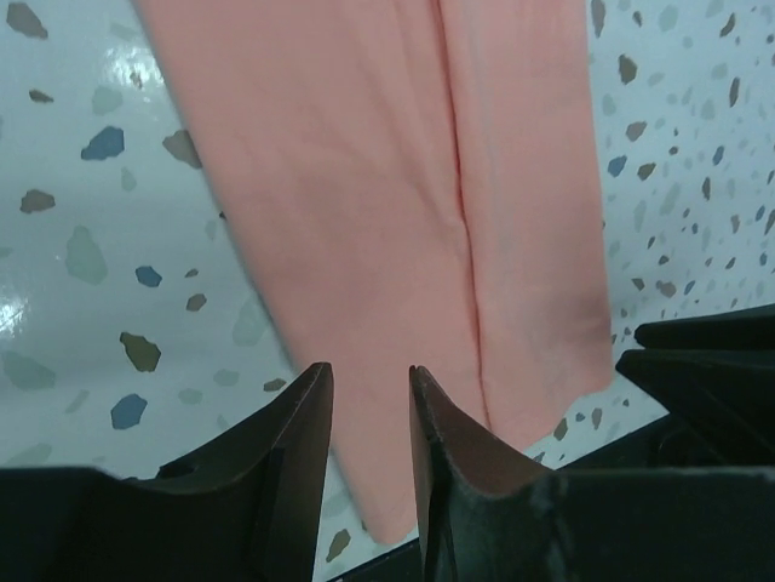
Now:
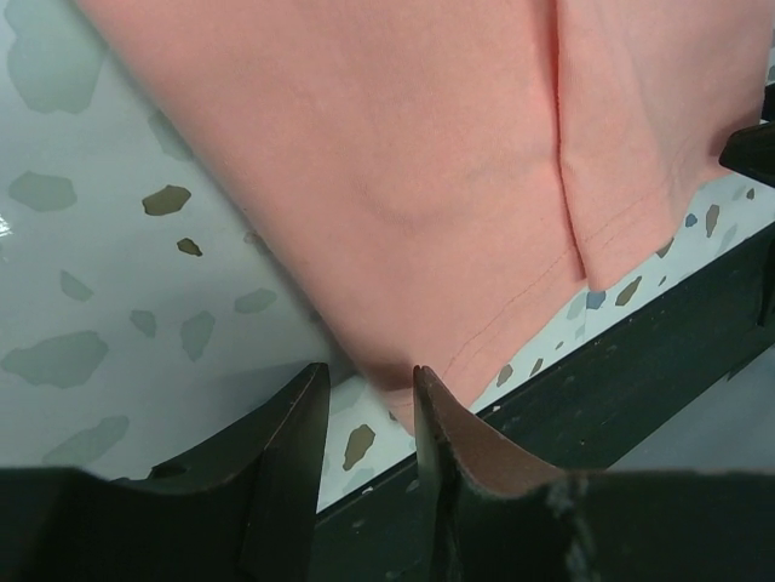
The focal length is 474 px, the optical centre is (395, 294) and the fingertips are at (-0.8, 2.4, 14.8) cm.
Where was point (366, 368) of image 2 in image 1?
[353, 489]
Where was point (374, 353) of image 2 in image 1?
[355, 485]
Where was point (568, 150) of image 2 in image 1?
[485, 374]
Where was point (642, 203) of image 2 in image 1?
[534, 406]
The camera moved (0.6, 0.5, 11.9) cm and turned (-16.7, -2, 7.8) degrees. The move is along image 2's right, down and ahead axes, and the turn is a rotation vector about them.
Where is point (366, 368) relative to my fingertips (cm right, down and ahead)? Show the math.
Same point in image 1: (353, 489)
Lens distortion: small, but the point shifts too little to triangulate reliably
Depth ≈ 15.1 cm
Right of the camera = (x − centre x) × depth ÷ focal length = (366 − 395) × 15.1 ÷ 474 = -0.9 cm
Down from the camera = (y − centre y) × depth ÷ focal length = (368 − 294) × 15.1 ÷ 474 = 2.4 cm
Offset = (right, down, depth) − fingertips = (-0.9, 2.4, 15.1) − (-0.8, 2.4, 14.8) = (-0.1, 0.0, 0.3) cm
Would the fingertips close on that exact spot? yes
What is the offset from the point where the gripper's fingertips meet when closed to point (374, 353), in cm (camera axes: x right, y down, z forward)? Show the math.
Same point in image 1: (355, 485)
Lens distortion: small, but the point shifts too little to triangulate reliably
Depth ≈ 15.0 cm
Right of the camera = (x − centre x) × depth ÷ focal length = (374 − 395) × 15.0 ÷ 474 = -0.7 cm
Down from the camera = (y − centre y) × depth ÷ focal length = (353 − 294) × 15.0 ÷ 474 = 1.9 cm
Offset = (right, down, depth) − fingertips = (-0.7, 1.9, 15.0) − (-0.8, 2.4, 14.8) = (0.1, -0.5, 0.2) cm
Would the fingertips close on that exact spot? maybe
